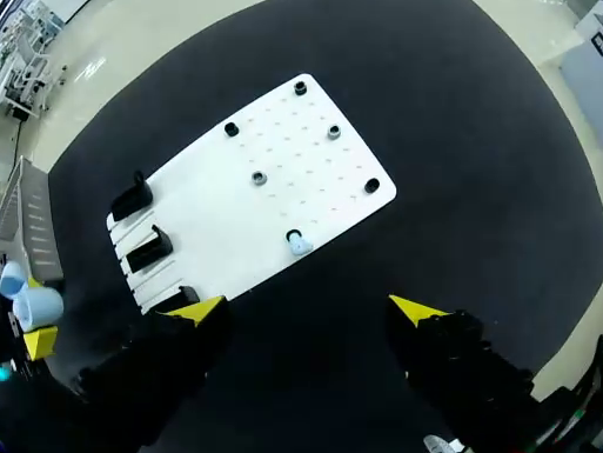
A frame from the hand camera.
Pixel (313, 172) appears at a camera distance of 22.0cm.
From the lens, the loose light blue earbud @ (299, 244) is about 20.3cm away.
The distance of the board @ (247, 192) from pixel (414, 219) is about 15.5cm.
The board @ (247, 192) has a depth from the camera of 22.5cm.
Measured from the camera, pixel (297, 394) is 20.9cm away.
